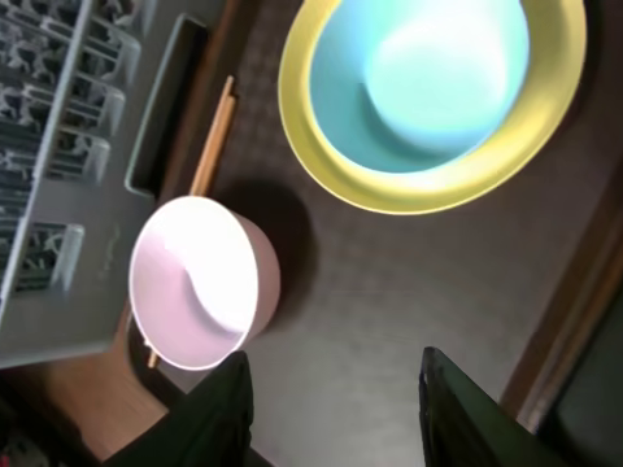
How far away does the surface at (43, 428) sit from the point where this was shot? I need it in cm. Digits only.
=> 43.2
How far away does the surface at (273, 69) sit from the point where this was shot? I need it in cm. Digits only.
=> 32.1
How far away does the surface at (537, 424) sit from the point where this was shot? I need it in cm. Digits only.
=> 22.5
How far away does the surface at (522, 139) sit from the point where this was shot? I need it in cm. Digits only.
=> 22.6
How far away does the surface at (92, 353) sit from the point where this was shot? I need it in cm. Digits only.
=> 39.6
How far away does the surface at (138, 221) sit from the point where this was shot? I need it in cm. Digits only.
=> 37.4
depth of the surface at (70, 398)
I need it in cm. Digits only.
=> 42.5
